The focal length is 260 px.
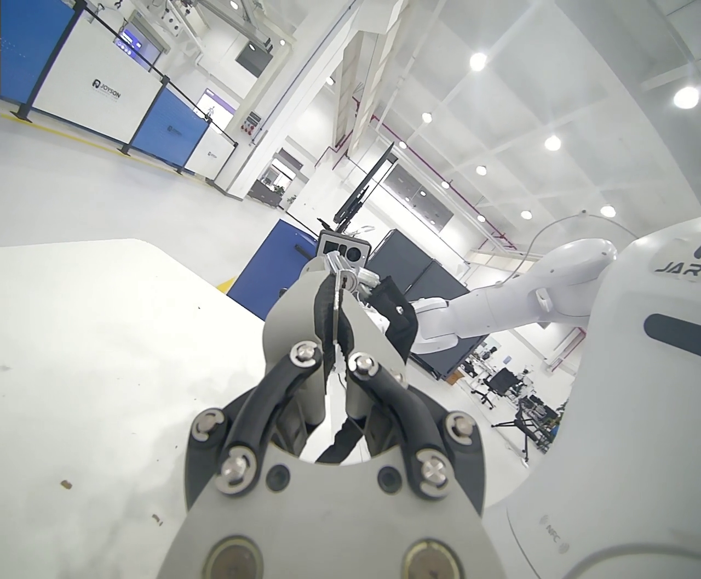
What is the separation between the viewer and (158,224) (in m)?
2.38

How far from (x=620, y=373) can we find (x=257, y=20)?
24.821 feet

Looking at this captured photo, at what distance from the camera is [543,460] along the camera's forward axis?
31.1 cm

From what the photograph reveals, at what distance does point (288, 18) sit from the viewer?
5.31 metres

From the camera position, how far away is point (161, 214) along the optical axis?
2623mm

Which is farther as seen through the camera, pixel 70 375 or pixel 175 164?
pixel 175 164

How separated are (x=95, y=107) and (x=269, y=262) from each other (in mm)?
3403

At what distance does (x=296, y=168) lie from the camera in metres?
7.68

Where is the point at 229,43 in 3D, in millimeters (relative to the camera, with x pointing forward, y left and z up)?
(5633, 2436, 5743)

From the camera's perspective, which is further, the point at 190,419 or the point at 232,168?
the point at 232,168

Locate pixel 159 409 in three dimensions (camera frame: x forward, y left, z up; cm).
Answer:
(31.2, 21.6, -14.1)

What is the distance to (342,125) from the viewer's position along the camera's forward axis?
7.66 metres

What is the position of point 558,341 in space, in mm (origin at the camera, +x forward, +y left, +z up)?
(6627, -5891, -1262)

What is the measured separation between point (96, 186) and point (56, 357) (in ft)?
8.85

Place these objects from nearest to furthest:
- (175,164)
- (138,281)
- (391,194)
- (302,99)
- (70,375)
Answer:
1. (70,375)
2. (138,281)
3. (175,164)
4. (302,99)
5. (391,194)

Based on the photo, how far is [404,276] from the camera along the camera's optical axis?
4430mm

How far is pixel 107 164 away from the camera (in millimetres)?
2699

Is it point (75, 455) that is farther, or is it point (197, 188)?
point (197, 188)

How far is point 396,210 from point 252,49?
5203 millimetres

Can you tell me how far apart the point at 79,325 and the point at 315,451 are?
38.9 centimetres

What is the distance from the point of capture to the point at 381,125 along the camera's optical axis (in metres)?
7.90

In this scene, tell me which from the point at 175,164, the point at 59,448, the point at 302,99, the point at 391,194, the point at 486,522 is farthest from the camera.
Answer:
the point at 391,194

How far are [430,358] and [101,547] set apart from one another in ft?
17.86
